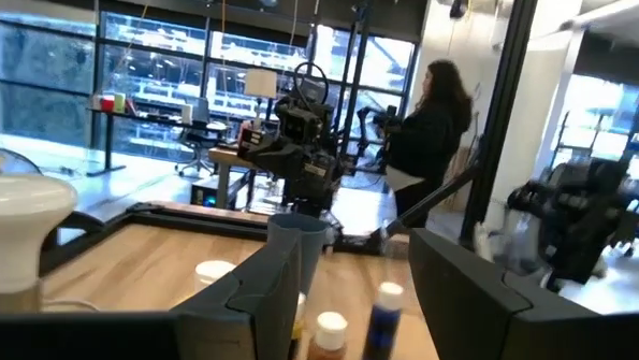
Along the camera's viewing axis, the spot at pixel (28, 22) is 4.26 m out.
The spot at pixel (437, 145) sits 2.02 m from the camera.
The spot at pixel (198, 102) has a depth from the camera of 4.20 m.
